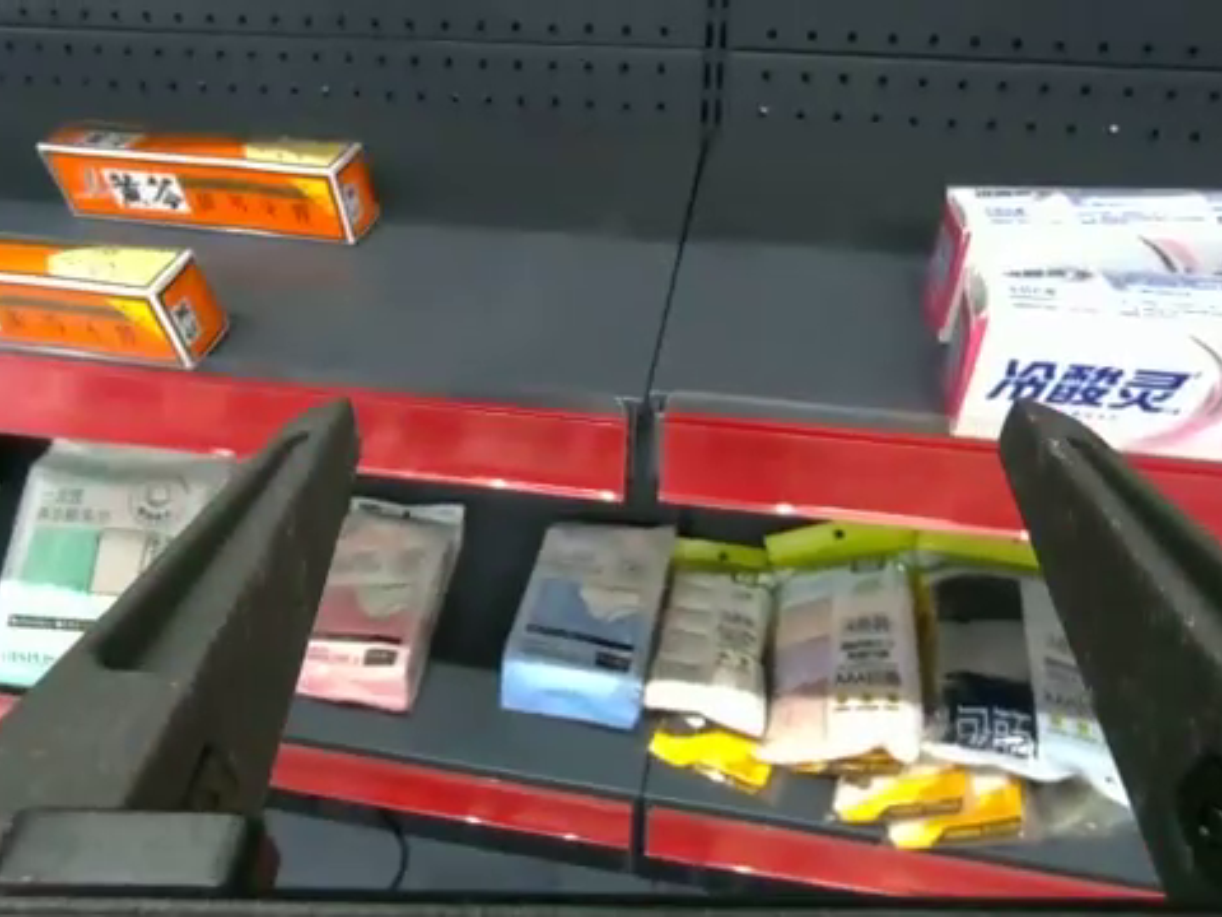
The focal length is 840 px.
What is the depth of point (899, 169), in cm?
52.3
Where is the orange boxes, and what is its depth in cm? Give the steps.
Position in the image: (16, 289)
Opposite edges: (9, 340), (22, 241)
Size in the image = √((22 − 9)² + (340 − 241)²) = 100 px
Real size ≈ 4.9 cm
Depth = focal length × real size / size in the image = 840 × 4.9 / 100 = 41.2 cm
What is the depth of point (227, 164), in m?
0.457
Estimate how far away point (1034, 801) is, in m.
0.609
